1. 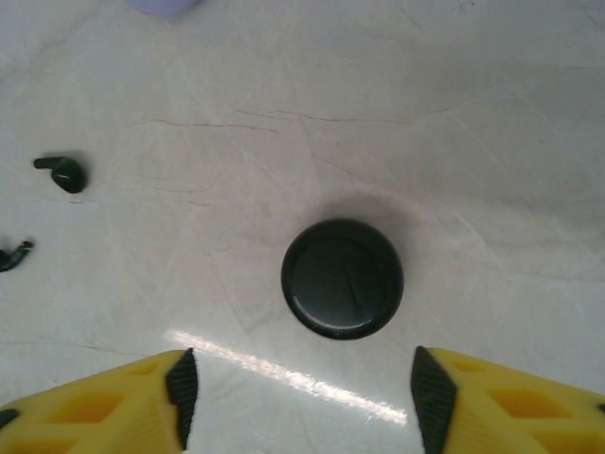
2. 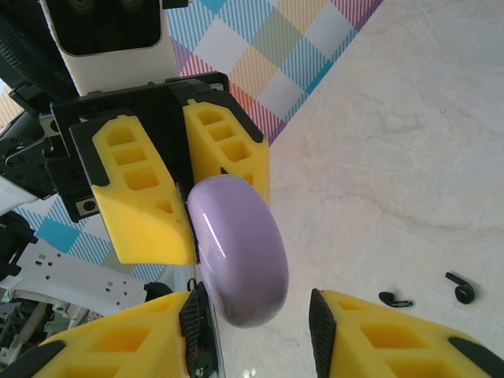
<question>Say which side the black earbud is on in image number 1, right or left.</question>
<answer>Left.</answer>
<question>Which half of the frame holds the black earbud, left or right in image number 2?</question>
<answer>Right.</answer>
